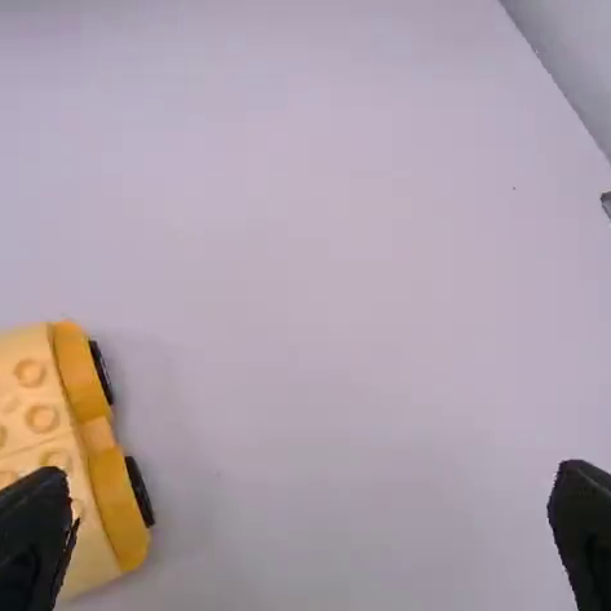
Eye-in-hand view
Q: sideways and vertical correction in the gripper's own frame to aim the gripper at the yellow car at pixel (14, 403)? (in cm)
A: 9.7 cm to the left, 2.7 cm down
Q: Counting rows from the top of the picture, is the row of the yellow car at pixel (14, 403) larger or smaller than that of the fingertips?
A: smaller
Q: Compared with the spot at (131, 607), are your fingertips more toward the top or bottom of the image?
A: top
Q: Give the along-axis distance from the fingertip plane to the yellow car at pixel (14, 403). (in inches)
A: 2.5 in
